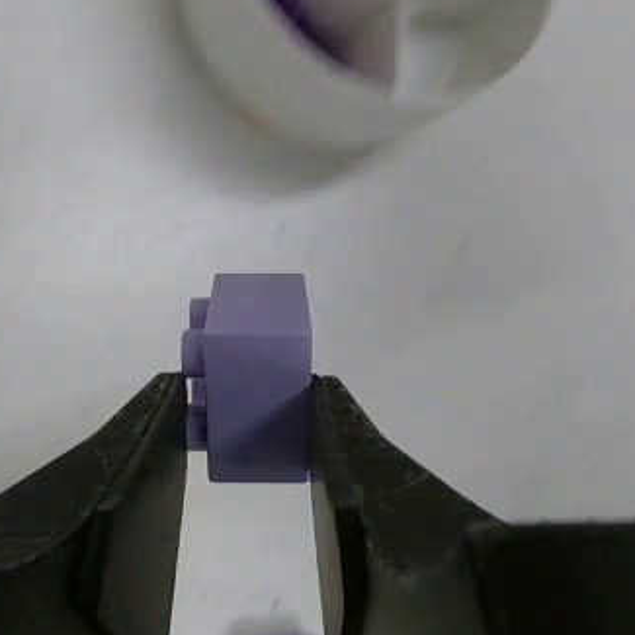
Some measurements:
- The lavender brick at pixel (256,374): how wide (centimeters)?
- Around 2.3 centimeters, I'd say.
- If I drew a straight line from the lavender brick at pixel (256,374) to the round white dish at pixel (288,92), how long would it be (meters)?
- 0.203 meters or so.
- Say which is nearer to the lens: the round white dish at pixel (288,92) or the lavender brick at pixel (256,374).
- Looks like the lavender brick.
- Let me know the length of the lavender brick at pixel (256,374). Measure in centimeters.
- 4.3 centimeters.
